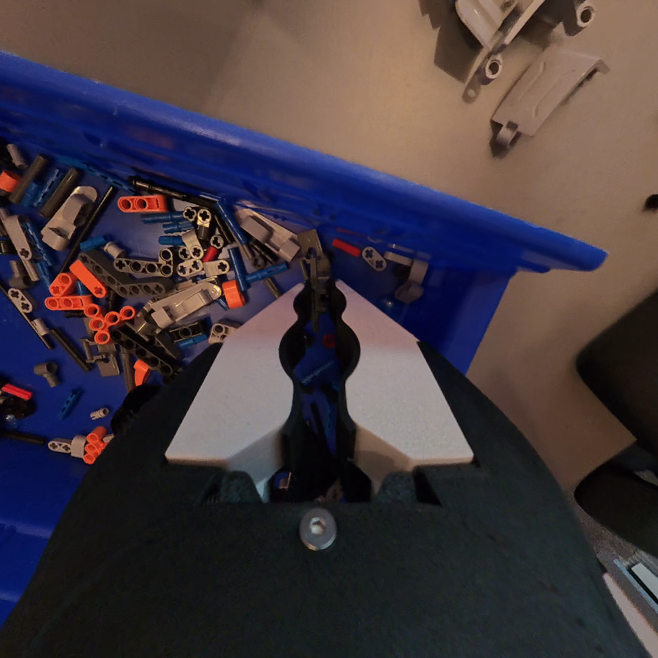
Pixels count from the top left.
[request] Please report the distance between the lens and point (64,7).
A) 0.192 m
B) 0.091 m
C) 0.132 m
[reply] C) 0.132 m
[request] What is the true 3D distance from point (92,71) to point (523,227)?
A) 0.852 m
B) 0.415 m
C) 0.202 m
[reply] C) 0.202 m
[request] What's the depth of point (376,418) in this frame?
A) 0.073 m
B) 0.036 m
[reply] A) 0.073 m
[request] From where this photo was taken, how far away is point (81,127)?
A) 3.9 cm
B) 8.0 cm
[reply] B) 8.0 cm
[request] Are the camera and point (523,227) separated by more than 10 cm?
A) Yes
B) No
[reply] B) No
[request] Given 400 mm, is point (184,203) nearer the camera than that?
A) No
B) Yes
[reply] B) Yes
